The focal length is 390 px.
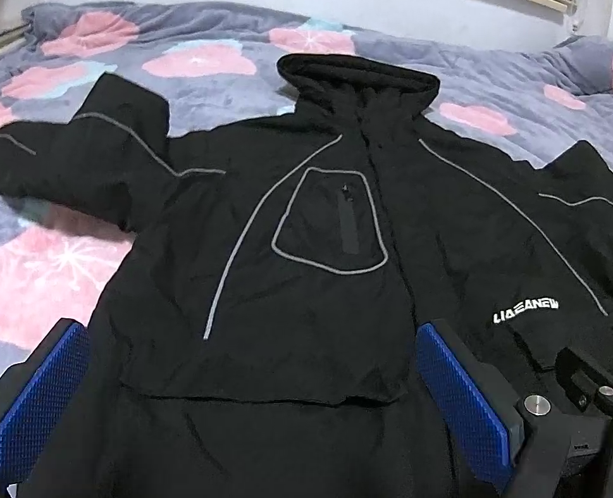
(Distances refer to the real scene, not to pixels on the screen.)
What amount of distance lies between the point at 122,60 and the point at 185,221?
65.0cm

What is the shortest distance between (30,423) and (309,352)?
0.213m

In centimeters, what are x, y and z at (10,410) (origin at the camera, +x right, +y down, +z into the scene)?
(-6.1, 3.7, 6.0)

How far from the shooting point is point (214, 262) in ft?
1.065

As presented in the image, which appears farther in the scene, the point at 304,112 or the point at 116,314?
the point at 304,112

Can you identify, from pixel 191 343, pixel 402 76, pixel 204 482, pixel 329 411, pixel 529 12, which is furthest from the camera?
pixel 529 12

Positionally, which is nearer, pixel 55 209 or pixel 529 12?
pixel 55 209

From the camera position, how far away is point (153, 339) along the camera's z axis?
0.249 metres

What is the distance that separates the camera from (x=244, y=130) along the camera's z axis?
51.1 cm

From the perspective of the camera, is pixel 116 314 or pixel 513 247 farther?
pixel 513 247

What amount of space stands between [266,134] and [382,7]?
29.41 inches

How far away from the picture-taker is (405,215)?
0.414m

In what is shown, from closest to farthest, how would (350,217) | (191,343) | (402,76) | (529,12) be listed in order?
(191,343), (350,217), (402,76), (529,12)

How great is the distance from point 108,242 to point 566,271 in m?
0.479

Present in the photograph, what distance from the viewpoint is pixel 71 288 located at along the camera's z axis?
0.292m

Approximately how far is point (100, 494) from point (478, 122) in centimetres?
77.0

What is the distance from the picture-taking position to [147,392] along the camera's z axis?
0.708 ft

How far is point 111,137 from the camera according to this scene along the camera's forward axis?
0.341m

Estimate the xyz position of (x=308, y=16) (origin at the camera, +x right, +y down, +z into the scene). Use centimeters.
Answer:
(2.2, -65.1, 97.0)

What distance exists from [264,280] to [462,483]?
21.7cm

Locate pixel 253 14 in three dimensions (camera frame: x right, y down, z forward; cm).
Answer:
(-13.2, -64.3, 93.3)

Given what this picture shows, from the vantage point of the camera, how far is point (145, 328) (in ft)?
0.829

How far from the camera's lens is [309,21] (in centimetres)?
96.0
